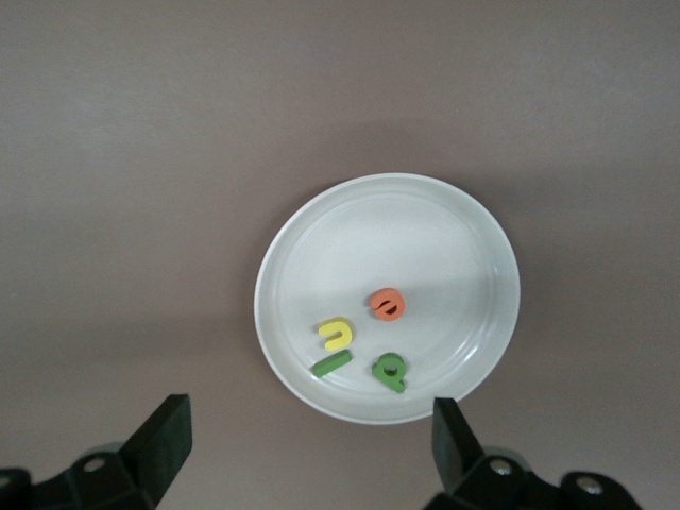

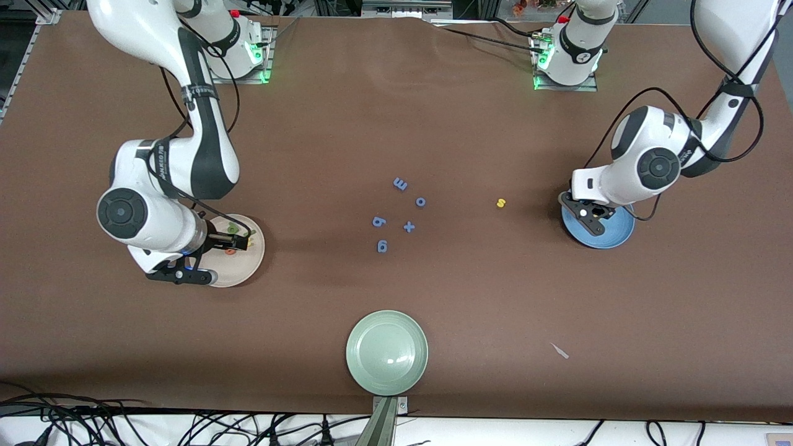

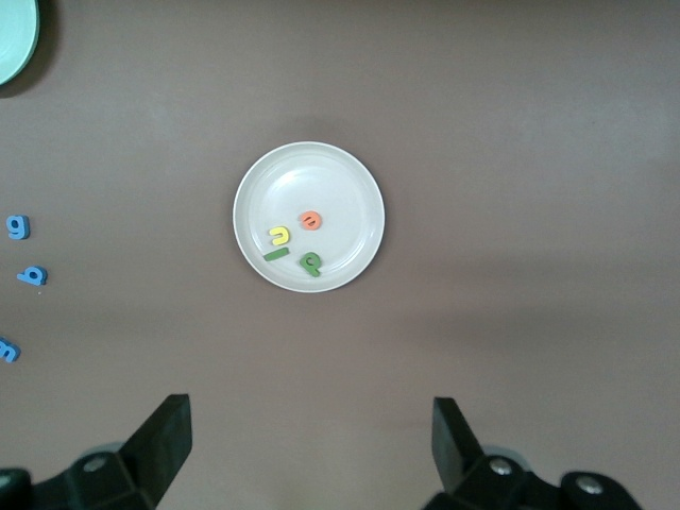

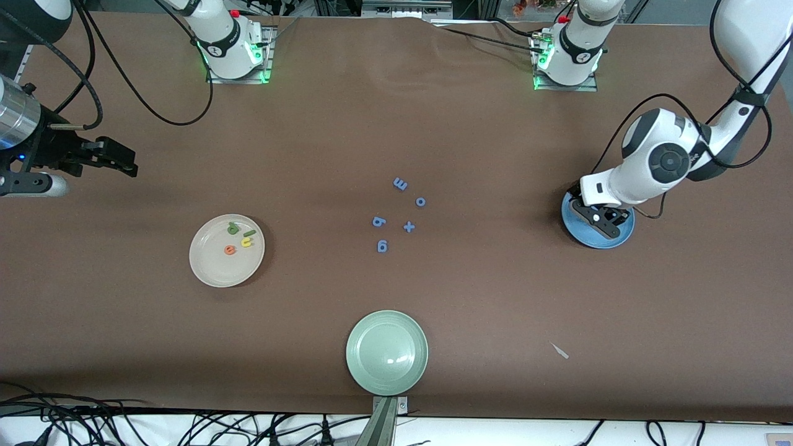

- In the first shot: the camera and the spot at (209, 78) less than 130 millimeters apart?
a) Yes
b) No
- b
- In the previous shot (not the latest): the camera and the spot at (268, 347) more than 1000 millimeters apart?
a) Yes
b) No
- b
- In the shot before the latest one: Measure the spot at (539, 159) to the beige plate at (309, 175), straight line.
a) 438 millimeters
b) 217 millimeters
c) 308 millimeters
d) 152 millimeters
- c
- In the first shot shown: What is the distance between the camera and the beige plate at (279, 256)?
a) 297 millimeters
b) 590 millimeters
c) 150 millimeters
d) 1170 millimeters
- a
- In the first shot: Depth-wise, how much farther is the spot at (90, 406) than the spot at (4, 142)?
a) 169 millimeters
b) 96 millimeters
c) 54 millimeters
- c
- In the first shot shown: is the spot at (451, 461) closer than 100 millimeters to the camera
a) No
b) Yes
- a
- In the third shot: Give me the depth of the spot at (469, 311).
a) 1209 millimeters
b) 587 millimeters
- b
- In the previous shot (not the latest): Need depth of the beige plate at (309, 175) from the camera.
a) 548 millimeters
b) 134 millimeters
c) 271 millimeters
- a
